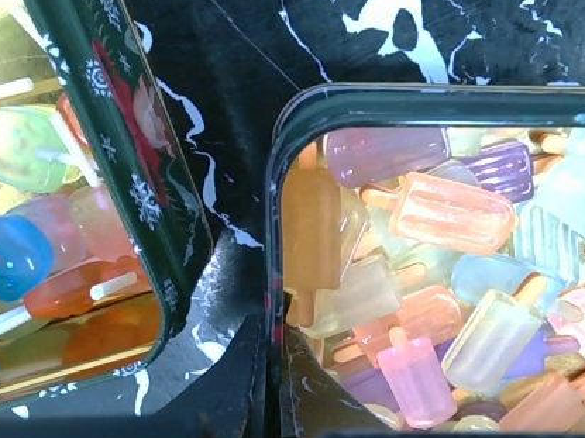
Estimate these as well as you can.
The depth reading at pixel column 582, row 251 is 5.4 inches.
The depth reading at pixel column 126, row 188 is 4.0 inches.
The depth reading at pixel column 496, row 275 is 5.4 inches.
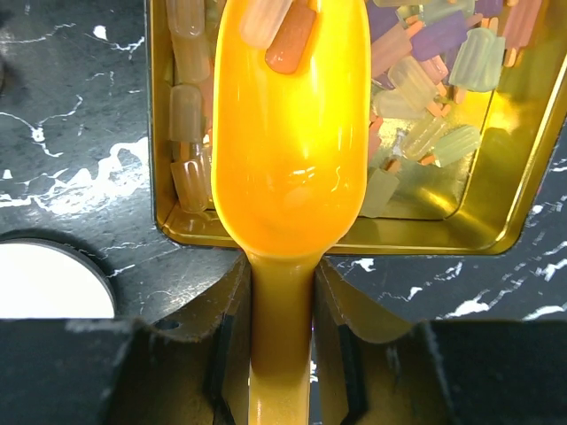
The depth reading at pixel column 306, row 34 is 4.7 inches.
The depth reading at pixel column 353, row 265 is 8.9 inches.
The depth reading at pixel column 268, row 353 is 4.8 inches.
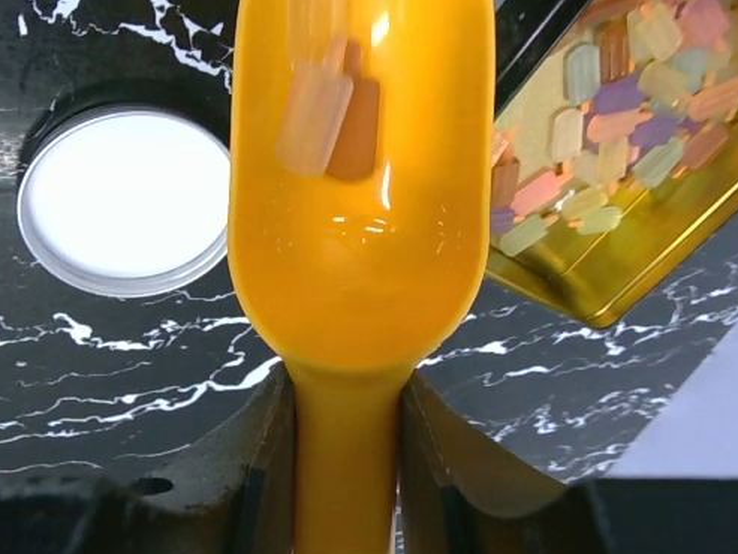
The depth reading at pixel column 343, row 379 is 4.6 inches.
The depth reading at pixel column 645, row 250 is 13.4 inches.
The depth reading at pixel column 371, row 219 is 4.7 inches.
